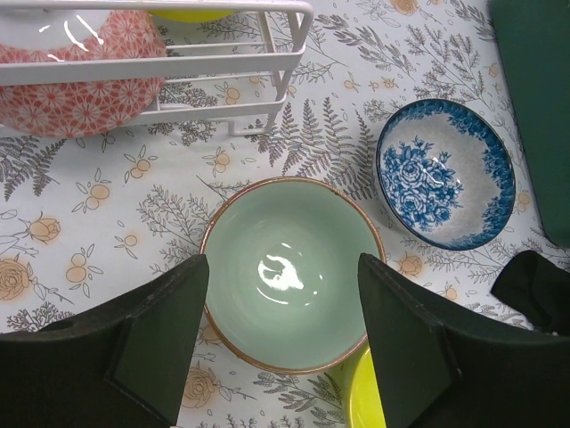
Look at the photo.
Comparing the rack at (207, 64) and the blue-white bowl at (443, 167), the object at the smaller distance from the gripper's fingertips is the rack.
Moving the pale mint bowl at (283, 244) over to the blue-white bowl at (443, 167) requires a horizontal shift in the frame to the right.
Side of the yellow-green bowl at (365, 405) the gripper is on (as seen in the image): left
